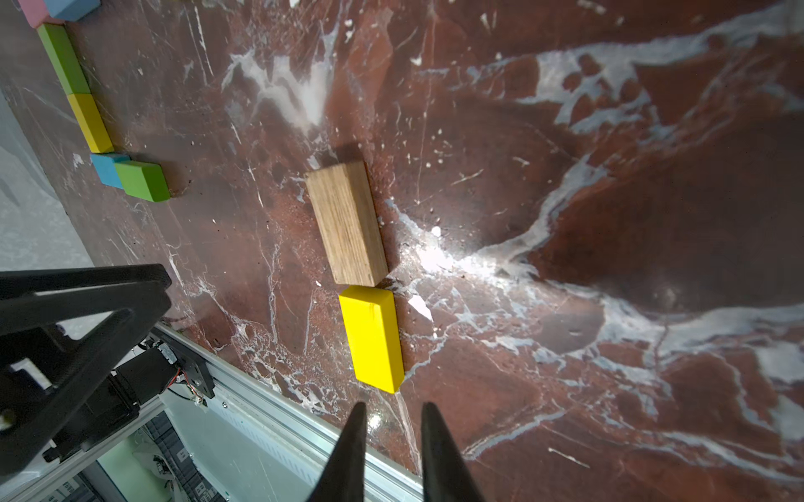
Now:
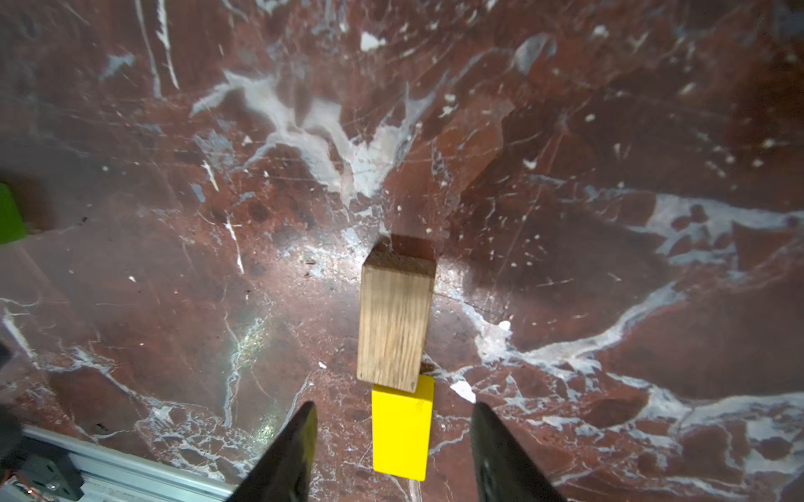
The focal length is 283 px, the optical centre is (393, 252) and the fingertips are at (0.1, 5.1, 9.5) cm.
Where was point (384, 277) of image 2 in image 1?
[317, 177]
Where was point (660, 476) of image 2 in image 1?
[652, 428]
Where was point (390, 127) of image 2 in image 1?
[318, 63]
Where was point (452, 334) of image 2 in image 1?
[398, 245]
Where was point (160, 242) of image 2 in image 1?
[222, 191]
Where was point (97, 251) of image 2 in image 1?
[197, 203]
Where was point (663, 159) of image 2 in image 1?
[530, 13]
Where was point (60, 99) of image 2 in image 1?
[171, 102]
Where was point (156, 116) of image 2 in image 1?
[207, 99]
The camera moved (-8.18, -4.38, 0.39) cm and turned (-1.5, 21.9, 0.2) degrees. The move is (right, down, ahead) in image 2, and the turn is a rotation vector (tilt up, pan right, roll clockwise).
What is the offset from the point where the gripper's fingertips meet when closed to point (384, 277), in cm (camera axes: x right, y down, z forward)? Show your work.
In image 1: (317, 177)
Lens distortion: small
Without the rotation = (317, 177) rotated by (1.5, -21.9, -0.2) degrees = (179, 153)
Parallax in x = 179 - 384 = -205 px
Pixels from centre = 179 - 393 = -214 px
Depth = (focal length · move right - pixels from centre · move ahead) / parallax = (283 · (-8.18) - (-214) · 0.39) / (-205) = (-2314.94 - (-83.46)) / (-205) = -2231.48 / (-205) = 10.9 cm
Right of the camera = (x - centre x) · depth / focal length = (384 - 393) · 10.9 / 283 = -0.3 cm
Down from the camera = (y - centre y) · depth / focal length = (277 - 252) · 10.9 / 283 = 1.0 cm
Offset = (right, down, depth) - fingertips = (-0.3, 1.0, 10.9) - (0.1, 5.1, 9.5) = (-0.4, -4.1, 1.4) cm
Is that point where the fingertips would close? no
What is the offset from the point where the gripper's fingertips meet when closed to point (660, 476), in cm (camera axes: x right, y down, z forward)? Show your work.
In image 1: (652, 428)
Lens distortion: small
Without the rotation = (652, 428) rotated by (1.5, -21.9, -0.2) degrees = (498, 382)
Parallax in x = 498 - 660 = -162 px
Pixels from centre = 498 - 393 = 105 px
Depth = (focal length · move right - pixels from centre · move ahead) / parallax = (283 · (-8.18) - 105 · 0.39) / (-162) = (-2314.94 - 40.95) / (-162) = -2355.89 / (-162) = 14.5 cm
Right of the camera ≈ 13.8 cm
Down from the camera ≈ 10.8 cm
Offset = (right, down, depth) - fingertips = (13.8, 10.8, 14.5) - (0.1, 5.1, 9.5) = (13.7, 5.7, 5.0) cm
Is that point where the fingertips would close? no
